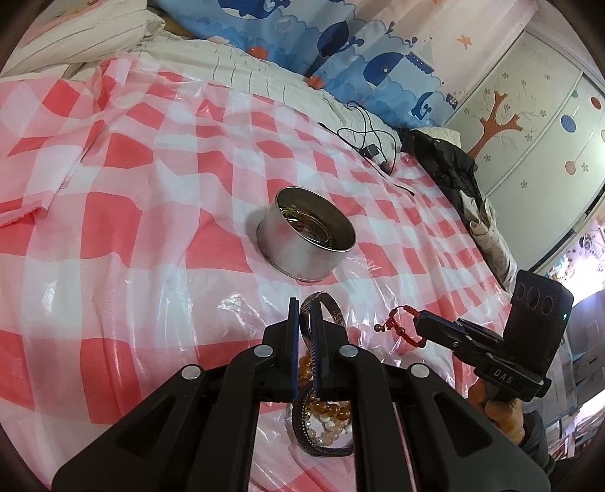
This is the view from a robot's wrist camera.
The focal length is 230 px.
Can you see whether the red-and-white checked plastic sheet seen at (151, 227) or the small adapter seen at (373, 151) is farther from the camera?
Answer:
small adapter
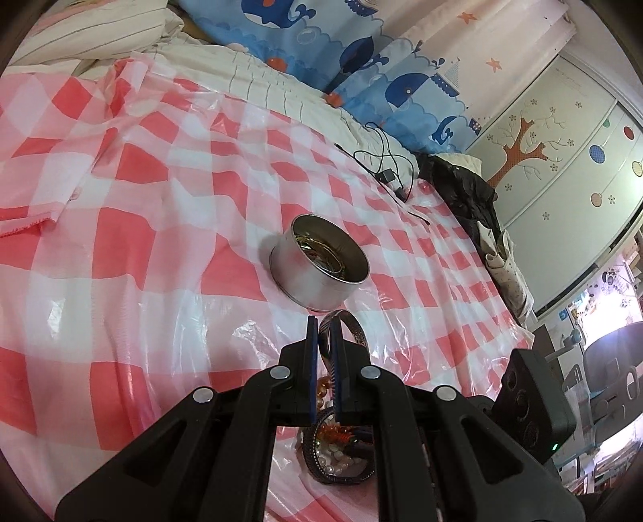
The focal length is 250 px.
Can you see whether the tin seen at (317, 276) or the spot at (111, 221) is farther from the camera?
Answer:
tin seen at (317, 276)
